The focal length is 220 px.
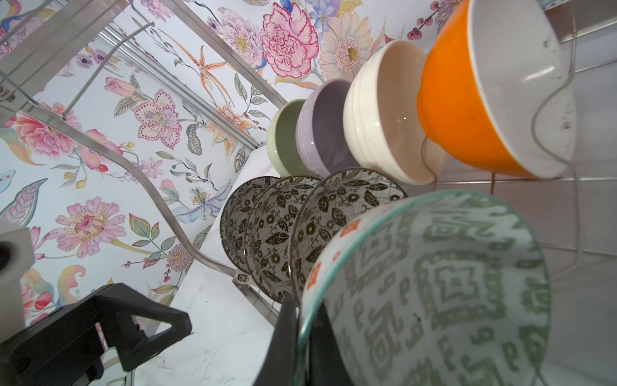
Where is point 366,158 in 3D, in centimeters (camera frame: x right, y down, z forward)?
(5.3, -1.9, 17.5)

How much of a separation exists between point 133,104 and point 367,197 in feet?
2.592

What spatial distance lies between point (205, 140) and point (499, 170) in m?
0.824

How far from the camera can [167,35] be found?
0.569 m

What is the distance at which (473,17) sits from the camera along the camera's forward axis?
0.109 meters

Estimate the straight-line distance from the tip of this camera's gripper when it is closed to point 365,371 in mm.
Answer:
62

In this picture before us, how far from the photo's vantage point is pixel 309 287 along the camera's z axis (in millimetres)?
77

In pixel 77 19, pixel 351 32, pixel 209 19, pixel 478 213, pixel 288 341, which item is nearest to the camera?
pixel 288 341

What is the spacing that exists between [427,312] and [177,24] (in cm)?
69.9

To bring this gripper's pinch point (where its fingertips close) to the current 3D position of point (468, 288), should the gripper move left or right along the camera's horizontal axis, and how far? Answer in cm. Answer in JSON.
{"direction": "right", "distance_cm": 9.3}

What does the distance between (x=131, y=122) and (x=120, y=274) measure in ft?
1.414

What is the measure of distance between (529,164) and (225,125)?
2.725ft

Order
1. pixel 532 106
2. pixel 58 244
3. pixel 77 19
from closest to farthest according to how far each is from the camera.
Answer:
pixel 532 106 → pixel 77 19 → pixel 58 244

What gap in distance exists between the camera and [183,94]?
73.9 centimetres

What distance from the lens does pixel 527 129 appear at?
0.153 meters

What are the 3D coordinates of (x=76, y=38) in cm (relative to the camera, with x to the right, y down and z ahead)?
(-22.1, -13.3, 21.2)

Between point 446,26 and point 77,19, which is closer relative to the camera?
point 446,26

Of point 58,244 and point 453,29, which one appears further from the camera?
point 58,244

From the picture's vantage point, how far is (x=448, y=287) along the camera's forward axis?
0.403 feet

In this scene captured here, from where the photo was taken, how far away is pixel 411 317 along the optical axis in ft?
0.416

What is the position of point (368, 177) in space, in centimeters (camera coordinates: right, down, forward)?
(5.3, -0.4, 16.8)

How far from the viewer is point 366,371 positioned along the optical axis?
0.381 feet

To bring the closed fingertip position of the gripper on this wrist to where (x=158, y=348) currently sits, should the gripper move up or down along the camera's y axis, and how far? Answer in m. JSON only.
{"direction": "down", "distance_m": 0.077}

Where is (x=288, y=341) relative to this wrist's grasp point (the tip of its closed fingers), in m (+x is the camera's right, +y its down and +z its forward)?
(-0.003, -0.004, -0.027)

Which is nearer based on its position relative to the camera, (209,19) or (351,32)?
(351,32)

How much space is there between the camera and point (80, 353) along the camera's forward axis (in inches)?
6.53

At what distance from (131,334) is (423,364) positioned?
0.222 meters
